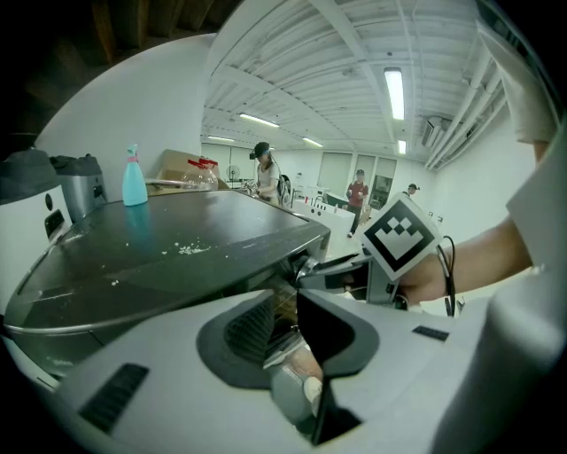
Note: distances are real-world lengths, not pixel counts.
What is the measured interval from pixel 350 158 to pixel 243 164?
4923mm

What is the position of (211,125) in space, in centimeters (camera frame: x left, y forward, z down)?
(273.2, 390.3, -367.9)

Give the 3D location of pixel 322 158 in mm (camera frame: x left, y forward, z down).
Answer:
(-1579, 5327, -2881)

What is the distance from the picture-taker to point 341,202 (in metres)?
5.286

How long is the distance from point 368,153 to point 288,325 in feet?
21.338

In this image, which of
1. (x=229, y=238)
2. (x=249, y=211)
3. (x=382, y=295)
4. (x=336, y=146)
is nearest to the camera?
(x=382, y=295)

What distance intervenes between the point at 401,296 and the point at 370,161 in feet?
21.117

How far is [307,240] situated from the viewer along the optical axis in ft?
0.733

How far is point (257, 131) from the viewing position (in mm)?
4583

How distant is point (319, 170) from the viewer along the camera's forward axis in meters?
5.478

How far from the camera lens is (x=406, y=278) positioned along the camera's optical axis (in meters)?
0.114

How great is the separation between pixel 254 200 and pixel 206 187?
52.8cm

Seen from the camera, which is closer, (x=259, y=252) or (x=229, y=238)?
(x=259, y=252)

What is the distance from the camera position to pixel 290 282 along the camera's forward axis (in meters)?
0.203

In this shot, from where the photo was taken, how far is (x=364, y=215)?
4308mm

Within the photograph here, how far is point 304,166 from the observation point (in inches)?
220.00

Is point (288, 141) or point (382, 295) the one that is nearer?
point (382, 295)
